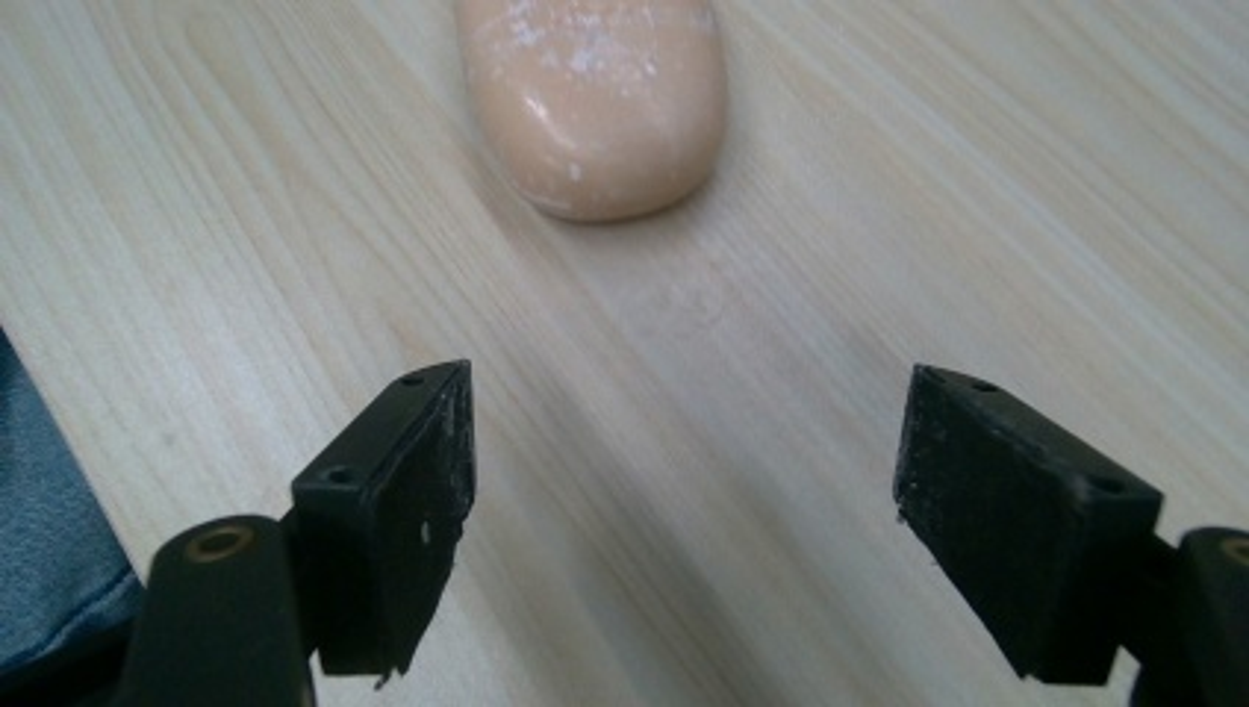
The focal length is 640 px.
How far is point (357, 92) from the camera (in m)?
0.160
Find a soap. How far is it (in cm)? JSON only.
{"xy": [599, 98], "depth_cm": 13.0}
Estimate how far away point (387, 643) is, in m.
0.068
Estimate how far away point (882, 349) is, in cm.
14.5
